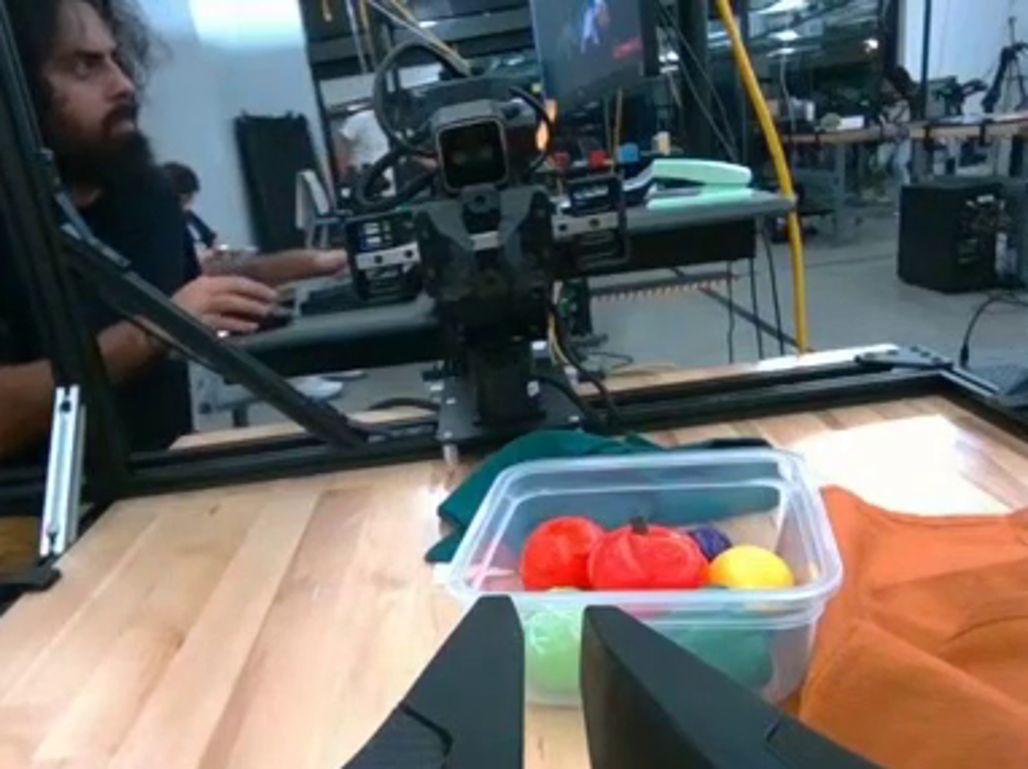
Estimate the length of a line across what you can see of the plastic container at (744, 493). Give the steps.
Real span ≈ 16.5 cm
Edge pixels: (447, 579), (840, 574)
Apparent span = √((840 − 447)² + (579 − 574)²) = 393 px
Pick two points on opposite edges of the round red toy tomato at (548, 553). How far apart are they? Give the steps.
Real span ≈ 3.3 cm
Edge pixels: (523, 553), (590, 553)
Apparent span = 590 − 523 = 67 px
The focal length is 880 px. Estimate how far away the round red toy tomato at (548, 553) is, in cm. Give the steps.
Depth = focal length × real span / apparent span = 880 × 3.3 / 67 = 43.3 cm
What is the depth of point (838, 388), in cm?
74.1
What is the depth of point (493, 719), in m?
0.075
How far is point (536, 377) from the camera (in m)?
0.771
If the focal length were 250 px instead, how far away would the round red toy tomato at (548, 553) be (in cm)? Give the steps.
Depth = focal length × real span / apparent span = 250 × 3.3 / 67 = 12.3 cm
